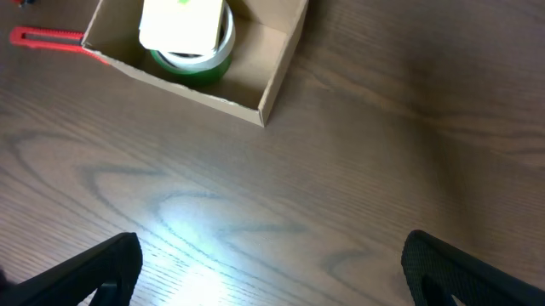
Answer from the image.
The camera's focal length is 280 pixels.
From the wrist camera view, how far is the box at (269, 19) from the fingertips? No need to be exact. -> 32 centimetres
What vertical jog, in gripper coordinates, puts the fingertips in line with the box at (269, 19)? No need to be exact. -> up: 8 centimetres
